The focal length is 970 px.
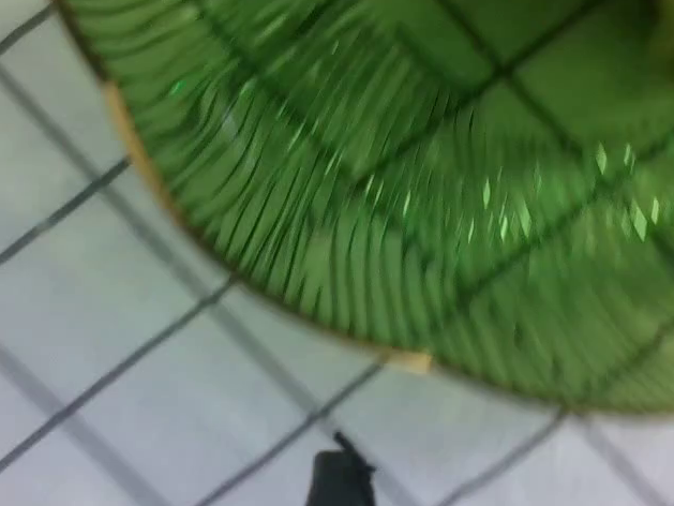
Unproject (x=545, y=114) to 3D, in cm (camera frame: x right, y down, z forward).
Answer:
(5.2, -3.5, 24.7)

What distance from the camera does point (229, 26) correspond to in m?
0.23

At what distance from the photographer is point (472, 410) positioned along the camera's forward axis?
245 mm

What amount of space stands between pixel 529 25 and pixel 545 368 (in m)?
0.09

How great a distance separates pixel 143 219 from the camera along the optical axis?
9.36 inches

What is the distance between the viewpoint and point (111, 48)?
0.20 meters

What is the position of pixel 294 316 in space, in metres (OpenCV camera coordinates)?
(-0.010, 0.014, 0.215)

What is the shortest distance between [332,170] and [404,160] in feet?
0.06

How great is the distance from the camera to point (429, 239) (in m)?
0.24

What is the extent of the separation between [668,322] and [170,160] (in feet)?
0.42

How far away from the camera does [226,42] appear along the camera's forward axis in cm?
22.5

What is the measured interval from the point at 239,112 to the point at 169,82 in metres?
0.02

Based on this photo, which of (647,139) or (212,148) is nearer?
(212,148)

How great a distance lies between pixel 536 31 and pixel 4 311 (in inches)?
5.85

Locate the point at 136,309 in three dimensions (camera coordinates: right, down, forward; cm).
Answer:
(-5.0, 1.4, 23.8)

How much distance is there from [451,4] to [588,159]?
5.2 centimetres

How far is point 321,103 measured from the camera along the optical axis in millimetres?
235

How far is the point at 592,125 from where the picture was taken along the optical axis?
249 mm

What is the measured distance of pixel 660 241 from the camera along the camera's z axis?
249mm
